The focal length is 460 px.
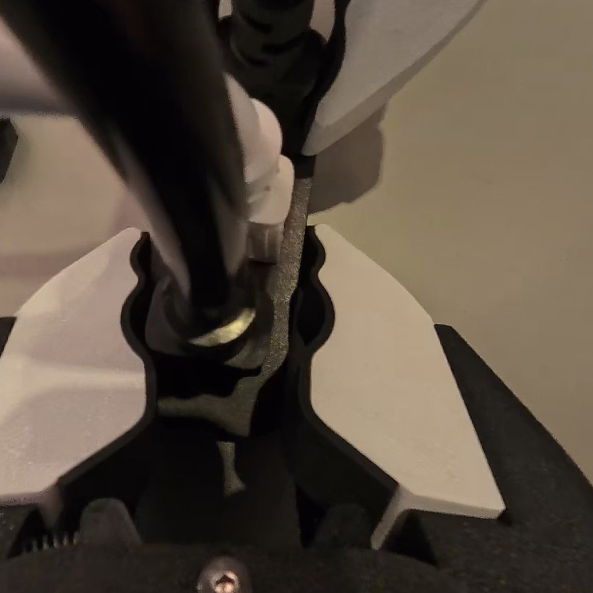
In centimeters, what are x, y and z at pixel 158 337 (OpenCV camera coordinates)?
(-3.1, 0.9, 10.1)

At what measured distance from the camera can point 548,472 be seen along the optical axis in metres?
0.073

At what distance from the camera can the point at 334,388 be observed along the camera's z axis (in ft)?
0.266

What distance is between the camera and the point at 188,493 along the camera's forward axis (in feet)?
0.435

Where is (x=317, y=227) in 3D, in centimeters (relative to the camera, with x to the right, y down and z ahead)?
(0.5, -1.9, 12.6)

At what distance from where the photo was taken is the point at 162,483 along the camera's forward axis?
0.132 m

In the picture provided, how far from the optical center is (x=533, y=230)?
6.41 inches

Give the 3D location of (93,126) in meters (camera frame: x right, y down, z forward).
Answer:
(-0.018, -0.015, 0.038)

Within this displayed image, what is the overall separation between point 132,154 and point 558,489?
71 mm

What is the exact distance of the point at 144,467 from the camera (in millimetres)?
73

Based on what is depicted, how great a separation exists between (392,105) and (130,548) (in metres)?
0.155

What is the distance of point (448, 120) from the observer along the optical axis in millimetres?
165

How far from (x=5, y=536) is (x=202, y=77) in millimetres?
59

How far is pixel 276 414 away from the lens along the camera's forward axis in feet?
0.449

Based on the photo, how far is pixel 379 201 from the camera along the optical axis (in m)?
0.156
